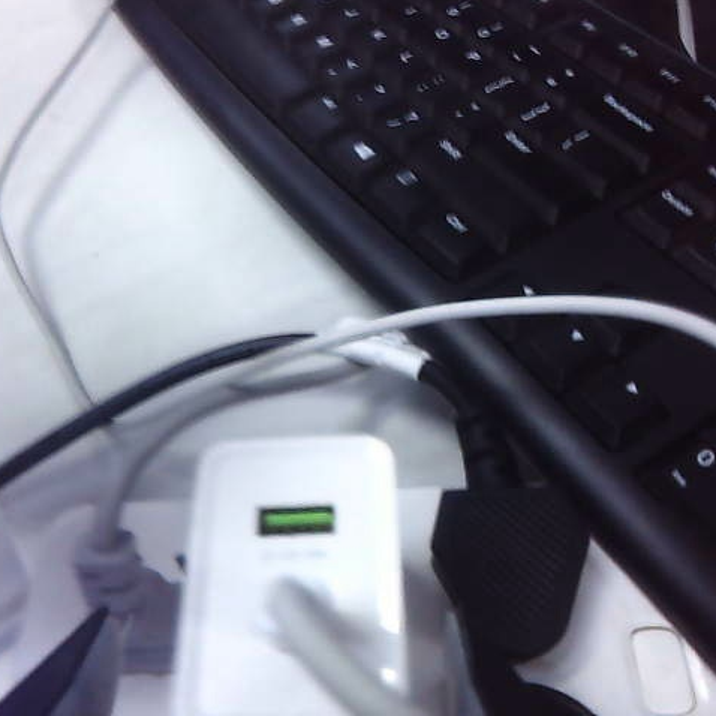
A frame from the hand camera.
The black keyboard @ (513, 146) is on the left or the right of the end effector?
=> right
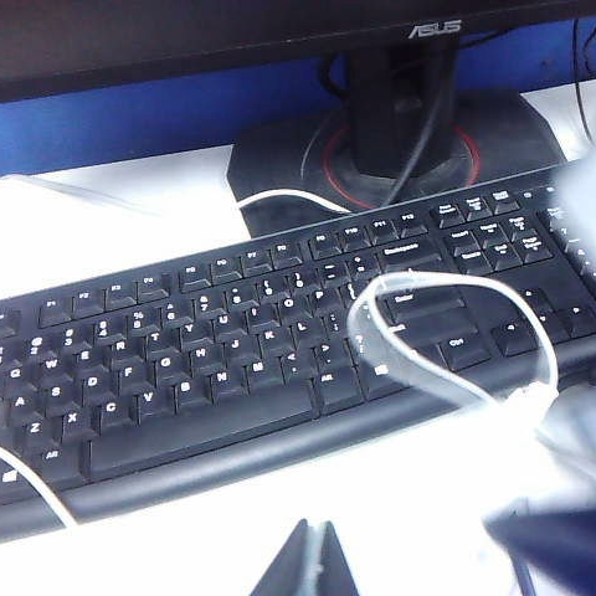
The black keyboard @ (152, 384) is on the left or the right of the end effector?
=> left
